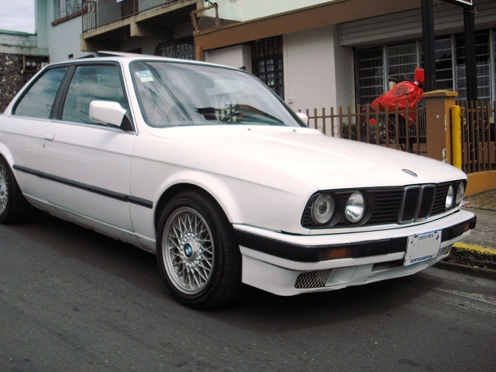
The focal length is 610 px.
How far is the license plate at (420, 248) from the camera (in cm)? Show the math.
Endpoints: (403, 265), (441, 231)
Actual span ~ 24.1 cm
Span in the image = sqrt((441 - 403)**2 + (265 - 231)**2) = 51 px
Distance = focal length * actual span / span in the image = 610 * 24.1 / 51 = 288.3 cm
